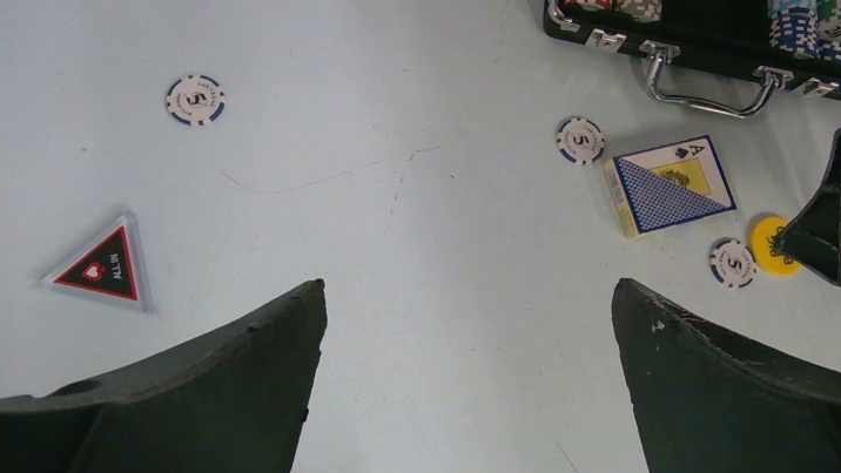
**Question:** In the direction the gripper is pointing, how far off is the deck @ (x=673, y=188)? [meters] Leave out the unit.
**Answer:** 0.197

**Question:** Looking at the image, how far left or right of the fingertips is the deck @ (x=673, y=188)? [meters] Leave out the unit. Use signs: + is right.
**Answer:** 0.161

